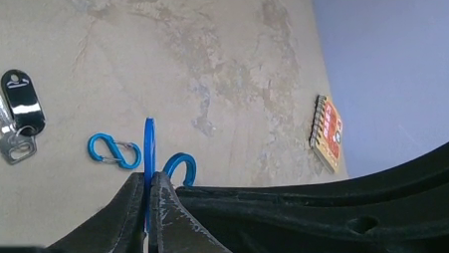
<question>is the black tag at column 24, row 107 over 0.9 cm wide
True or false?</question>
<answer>True.</answer>
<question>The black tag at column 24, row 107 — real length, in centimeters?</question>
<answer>4.9</answer>
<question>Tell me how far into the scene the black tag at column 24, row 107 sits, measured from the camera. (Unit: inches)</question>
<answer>10.7</answer>
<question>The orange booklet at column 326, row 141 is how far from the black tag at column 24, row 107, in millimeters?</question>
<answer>468</answer>
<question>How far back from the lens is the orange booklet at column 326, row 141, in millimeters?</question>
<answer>589</answer>
